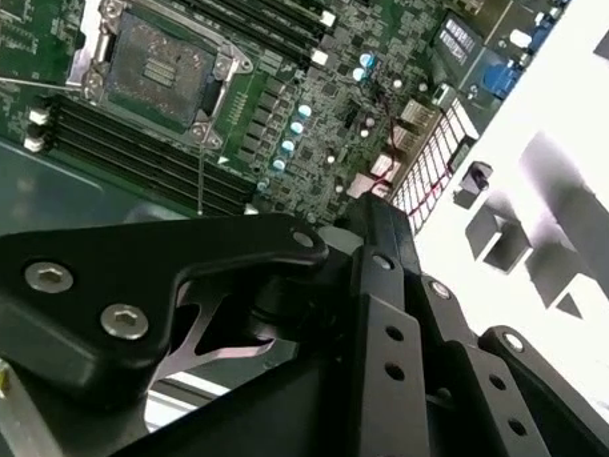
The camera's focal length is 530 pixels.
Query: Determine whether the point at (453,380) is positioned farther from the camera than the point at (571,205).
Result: No
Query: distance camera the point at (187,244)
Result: 99 mm
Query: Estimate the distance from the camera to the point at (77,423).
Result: 72 mm
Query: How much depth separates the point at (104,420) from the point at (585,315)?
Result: 347 mm
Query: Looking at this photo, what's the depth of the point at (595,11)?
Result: 169 mm
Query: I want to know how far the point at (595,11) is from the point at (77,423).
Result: 186 mm
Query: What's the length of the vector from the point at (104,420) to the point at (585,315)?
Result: 438 mm
